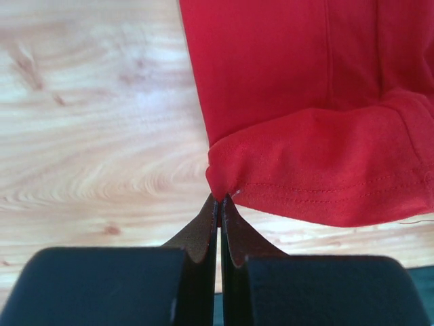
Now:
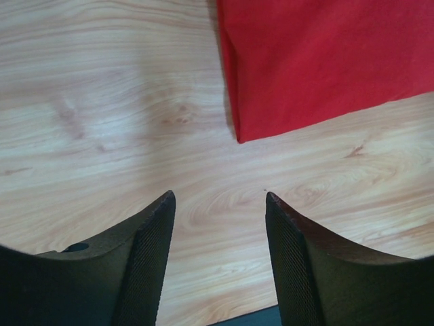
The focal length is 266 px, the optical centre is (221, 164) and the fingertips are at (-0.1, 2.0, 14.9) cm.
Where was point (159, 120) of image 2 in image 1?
[116, 75]
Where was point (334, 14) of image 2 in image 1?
out of view
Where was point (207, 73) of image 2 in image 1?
[163, 25]
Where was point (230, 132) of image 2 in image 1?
[191, 93]
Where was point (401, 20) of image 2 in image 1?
out of view
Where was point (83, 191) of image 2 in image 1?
[46, 144]
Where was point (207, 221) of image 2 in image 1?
[171, 188]
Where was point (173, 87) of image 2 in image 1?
[129, 39]
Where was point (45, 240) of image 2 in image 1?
[15, 189]
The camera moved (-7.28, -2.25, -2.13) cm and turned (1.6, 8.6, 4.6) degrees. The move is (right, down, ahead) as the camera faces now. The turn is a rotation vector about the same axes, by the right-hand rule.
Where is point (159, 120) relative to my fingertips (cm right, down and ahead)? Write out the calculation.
In image 1: (116, 75)
Lens distortion: small
Corrected for the turn = (116, 75) rotated by (-1.6, -8.6, -4.6) degrees = (61, 88)
Parallax in x = 61 - 159 = -98 px
Pixels from centre = 61 - 221 = -160 px
Depth = (focal length · move right - pixels from centre · move ahead) / parallax = (266 · (-7.28) - (-160) · (-2.13)) / (-98) = (-1936.48 - 340.8) / (-98) = -2277.28 / (-98) = 23.2 cm
Right of the camera = (x - centre x) · depth / focal length = (159 - 221) · 23.2 / 266 = -5.4 cm
Down from the camera = (y - centre y) · depth / focal length = (120 - 164) · 23.2 / 266 = -3.8 cm
Offset = (right, down, depth) - fingertips = (-5.4, -3.8, 23.2) - (-0.1, 2.0, 14.9) = (-5.3, -5.8, 8.3) cm
Between the fingers? no
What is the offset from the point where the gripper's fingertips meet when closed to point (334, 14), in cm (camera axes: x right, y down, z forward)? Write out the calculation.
In image 1: out of view, so can't triangulate
Depth ≈ 21.0 cm
Right of the camera ≈ 9.1 cm
Down from the camera ≈ -12.1 cm
Offset = (right, down, depth) - fingertips = (9.1, -12.1, 21.0) - (-0.1, 2.0, 14.9) = (9.2, -14.1, 6.1) cm
Between the fingers? no
